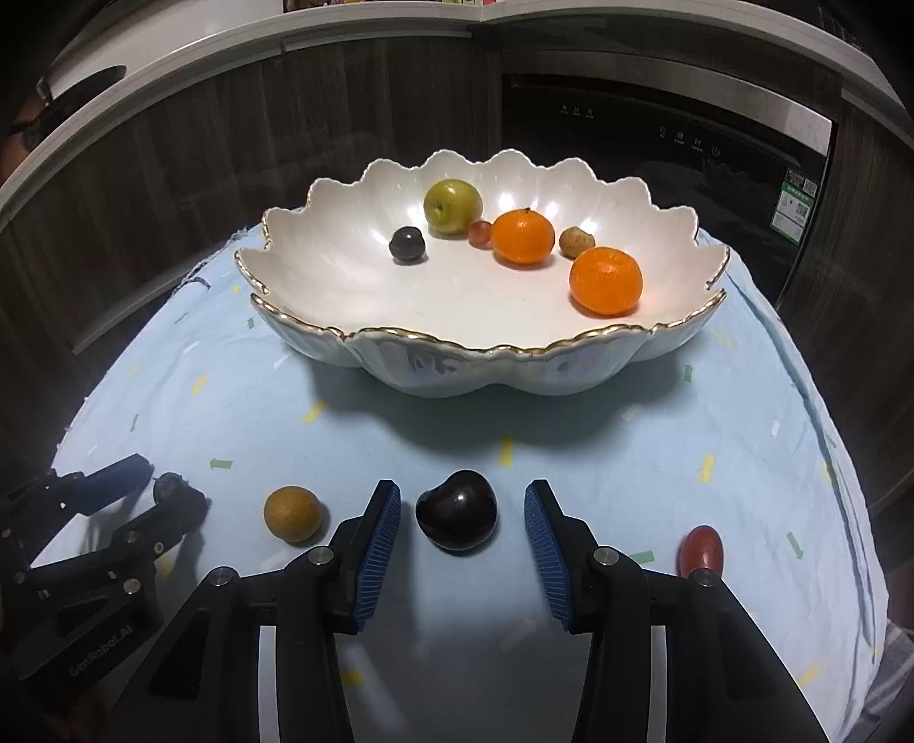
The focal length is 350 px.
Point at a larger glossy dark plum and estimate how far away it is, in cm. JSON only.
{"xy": [458, 514], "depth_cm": 10.9}
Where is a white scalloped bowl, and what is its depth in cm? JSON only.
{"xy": [452, 323], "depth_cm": 19.5}
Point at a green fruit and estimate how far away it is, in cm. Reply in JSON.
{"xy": [452, 204], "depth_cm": 24.4}
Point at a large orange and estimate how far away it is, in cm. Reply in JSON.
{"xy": [521, 238], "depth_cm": 21.7}
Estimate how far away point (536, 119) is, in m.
0.48
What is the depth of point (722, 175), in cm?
28.1
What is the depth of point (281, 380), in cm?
17.9
